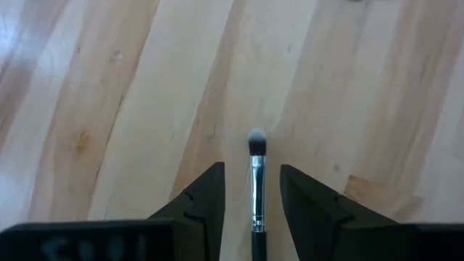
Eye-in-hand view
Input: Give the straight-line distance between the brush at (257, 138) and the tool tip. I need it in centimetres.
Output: Around 2.7 centimeters, I'd say.
